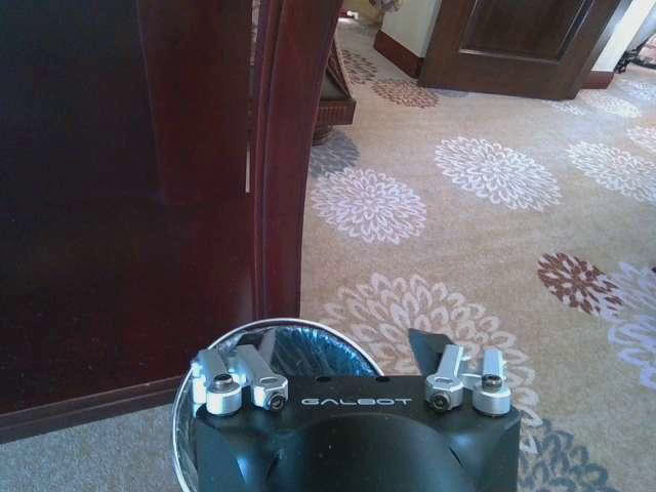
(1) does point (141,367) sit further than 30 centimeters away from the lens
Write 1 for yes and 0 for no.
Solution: 1
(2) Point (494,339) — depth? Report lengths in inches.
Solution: 32.8 inches
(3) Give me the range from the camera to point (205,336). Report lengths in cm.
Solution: 64.8 centimeters
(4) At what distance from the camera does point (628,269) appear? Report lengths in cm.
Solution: 108.4 centimeters
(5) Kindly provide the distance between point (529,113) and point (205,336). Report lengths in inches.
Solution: 70.5 inches
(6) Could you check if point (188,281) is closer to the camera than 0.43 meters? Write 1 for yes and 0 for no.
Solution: 0
